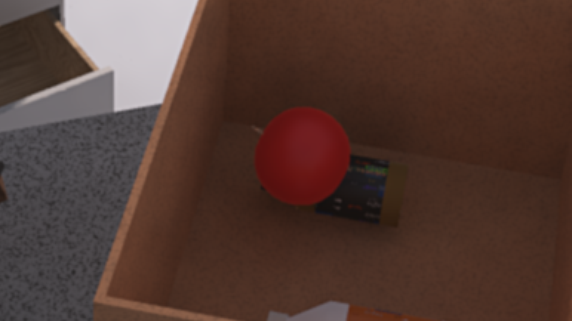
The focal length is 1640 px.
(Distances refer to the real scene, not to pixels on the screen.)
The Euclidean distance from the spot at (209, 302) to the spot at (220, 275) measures three centimetres.
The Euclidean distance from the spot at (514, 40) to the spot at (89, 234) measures thirty-seven centimetres.
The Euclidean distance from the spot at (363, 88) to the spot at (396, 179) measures nine centimetres.
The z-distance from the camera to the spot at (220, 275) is one hundred twenty-seven centimetres.
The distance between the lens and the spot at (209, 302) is one hundred twenty-five centimetres.
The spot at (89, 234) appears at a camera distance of one hundred thirty centimetres.
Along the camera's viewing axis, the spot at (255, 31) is one hundred thirty-two centimetres out.
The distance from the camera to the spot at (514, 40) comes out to one hundred twenty-eight centimetres.
